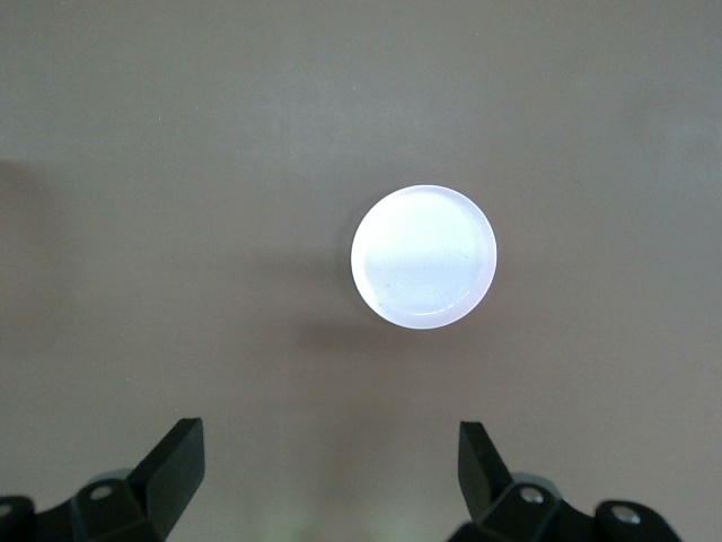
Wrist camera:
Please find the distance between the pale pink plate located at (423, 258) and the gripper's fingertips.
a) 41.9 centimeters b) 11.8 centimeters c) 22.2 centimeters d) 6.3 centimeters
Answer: a
